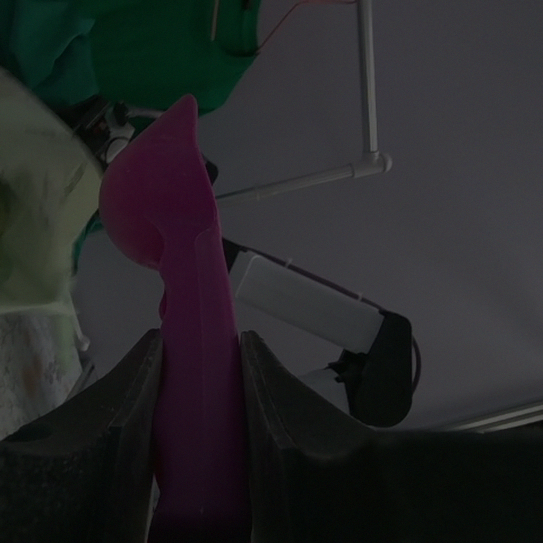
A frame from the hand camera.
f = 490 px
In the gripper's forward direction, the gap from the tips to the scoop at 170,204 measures 5.6 cm.
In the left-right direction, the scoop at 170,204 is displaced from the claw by 1.3 cm to the left.
